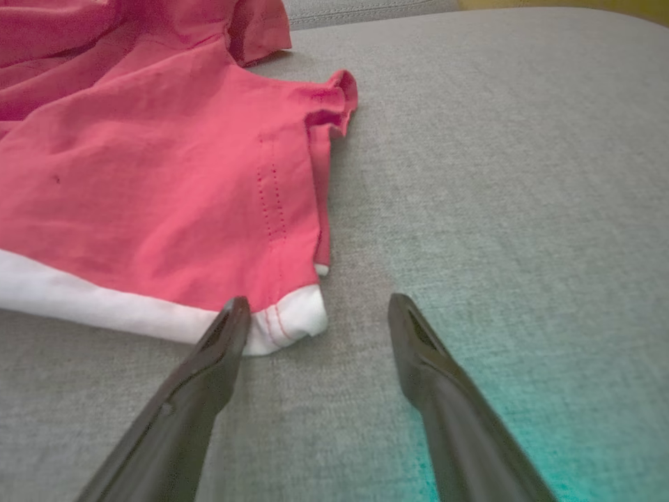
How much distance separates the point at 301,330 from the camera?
9.8 centimetres

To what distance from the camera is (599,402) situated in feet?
0.296

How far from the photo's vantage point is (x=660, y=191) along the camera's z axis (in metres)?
0.138

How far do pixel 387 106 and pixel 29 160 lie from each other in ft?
0.512

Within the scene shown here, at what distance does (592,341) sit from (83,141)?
191mm

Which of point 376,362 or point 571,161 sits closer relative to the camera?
point 376,362

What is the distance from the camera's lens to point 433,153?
0.507 feet

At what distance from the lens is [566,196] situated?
0.136 m

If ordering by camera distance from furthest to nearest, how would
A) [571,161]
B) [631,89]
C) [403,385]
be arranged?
[631,89] → [571,161] → [403,385]

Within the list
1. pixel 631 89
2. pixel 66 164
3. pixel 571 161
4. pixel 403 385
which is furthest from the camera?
pixel 631 89

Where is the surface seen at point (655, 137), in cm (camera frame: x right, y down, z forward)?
(14.5, -5.1, 16.2)

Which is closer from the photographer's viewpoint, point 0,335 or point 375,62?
point 0,335

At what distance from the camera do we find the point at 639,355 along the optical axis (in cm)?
9.7

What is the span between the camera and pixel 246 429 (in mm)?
86

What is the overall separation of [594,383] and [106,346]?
14.2 cm

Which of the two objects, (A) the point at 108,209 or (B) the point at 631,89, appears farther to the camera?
(B) the point at 631,89

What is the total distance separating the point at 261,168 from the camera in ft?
0.394

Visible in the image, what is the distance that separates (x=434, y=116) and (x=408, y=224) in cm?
7.4

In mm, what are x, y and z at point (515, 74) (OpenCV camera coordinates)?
(101, -98, 204)

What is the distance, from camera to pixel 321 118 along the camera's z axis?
0.483 feet

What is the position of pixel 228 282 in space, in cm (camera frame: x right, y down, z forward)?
(-3.4, 1.0, 10.8)
